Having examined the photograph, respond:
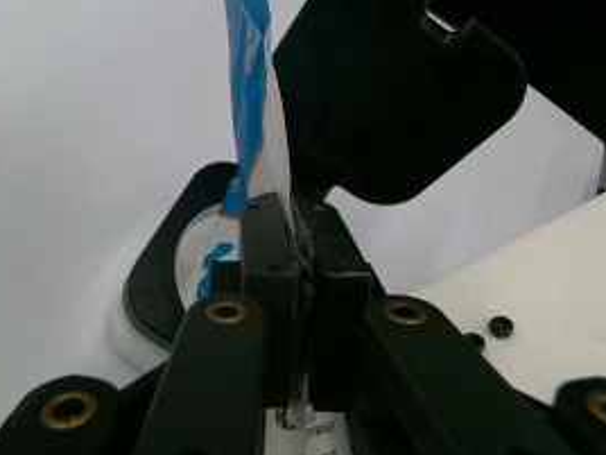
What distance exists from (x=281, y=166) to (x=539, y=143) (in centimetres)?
35.9

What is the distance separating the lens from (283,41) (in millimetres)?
167

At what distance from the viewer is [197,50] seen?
30.5cm

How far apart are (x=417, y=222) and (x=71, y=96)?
22.6 centimetres

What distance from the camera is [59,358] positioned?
0.679 feet

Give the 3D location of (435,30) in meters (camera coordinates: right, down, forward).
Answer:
(0.039, -0.059, 0.153)

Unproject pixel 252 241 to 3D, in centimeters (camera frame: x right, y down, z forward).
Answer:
(-1.0, 0.3, 9.4)

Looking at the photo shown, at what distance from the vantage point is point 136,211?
24.9cm

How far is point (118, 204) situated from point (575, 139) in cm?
38.9

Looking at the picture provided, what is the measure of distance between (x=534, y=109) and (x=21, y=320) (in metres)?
0.420

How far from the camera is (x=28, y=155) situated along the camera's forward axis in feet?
0.763

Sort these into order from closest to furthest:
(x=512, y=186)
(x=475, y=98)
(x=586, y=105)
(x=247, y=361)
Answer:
(x=247, y=361)
(x=475, y=98)
(x=512, y=186)
(x=586, y=105)

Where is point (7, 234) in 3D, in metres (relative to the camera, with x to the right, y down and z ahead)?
(-0.139, 0.003, 0.215)

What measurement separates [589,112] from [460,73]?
0.474 m

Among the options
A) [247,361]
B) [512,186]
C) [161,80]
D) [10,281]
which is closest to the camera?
[247,361]

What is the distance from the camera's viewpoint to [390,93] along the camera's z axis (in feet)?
0.551

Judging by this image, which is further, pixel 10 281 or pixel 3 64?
pixel 3 64

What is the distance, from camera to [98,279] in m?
0.227

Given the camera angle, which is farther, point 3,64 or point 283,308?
point 3,64

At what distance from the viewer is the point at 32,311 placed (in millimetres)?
209

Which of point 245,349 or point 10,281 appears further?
point 10,281

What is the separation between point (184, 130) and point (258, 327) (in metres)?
0.228

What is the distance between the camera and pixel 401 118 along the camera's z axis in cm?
17.2
